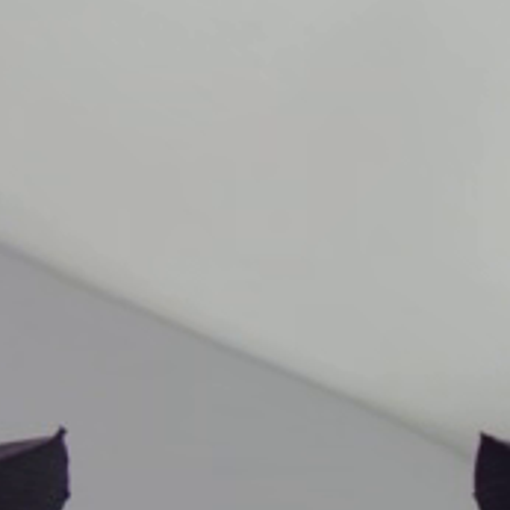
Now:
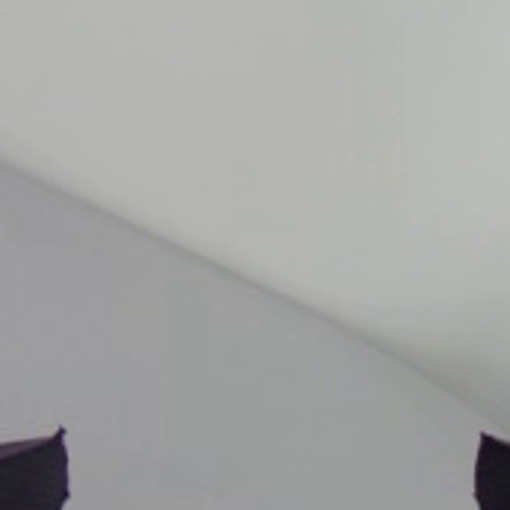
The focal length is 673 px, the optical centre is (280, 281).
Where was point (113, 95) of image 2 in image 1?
[155, 195]
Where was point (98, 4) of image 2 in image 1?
[134, 105]
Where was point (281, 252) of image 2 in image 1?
[330, 341]
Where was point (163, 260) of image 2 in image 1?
[212, 357]
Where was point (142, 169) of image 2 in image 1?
[189, 266]
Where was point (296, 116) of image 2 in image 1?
[336, 206]
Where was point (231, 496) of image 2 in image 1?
out of view
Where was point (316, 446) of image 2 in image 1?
out of view
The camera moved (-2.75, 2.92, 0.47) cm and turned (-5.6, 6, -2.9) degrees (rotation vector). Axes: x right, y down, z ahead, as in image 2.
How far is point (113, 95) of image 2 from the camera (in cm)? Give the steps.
In image 1: (155, 195)
Lens distortion: too large to triangulate
Estimated depth ≈ 75.0 cm
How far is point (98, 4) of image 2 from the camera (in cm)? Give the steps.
In image 1: (134, 105)
Lens distortion: too large to triangulate
Estimated depth ≈ 71.3 cm
